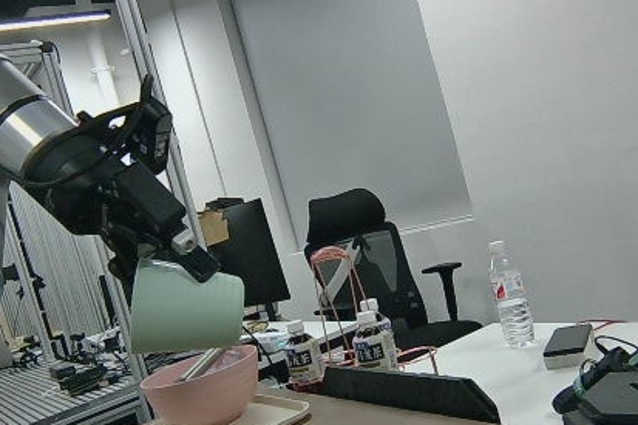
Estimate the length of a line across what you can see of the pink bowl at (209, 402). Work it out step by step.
True size ≈ 16.8 cm
Opposite edges: (153, 406), (257, 379)
Size in the image = √((257 − 153)² + (406 − 379)²) = 107 px
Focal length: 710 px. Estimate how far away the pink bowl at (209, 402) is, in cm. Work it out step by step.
Depth = focal length × true size ÷ size in the image = 710 × 16.8 ÷ 107 = 111.5 cm
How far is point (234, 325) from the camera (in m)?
0.603
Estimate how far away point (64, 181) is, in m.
0.604
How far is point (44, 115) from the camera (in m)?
0.631
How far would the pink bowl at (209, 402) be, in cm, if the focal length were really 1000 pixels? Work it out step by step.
Depth = focal length × true size ÷ size in the image = 1000 × 16.8 ÷ 107 = 157.0 cm
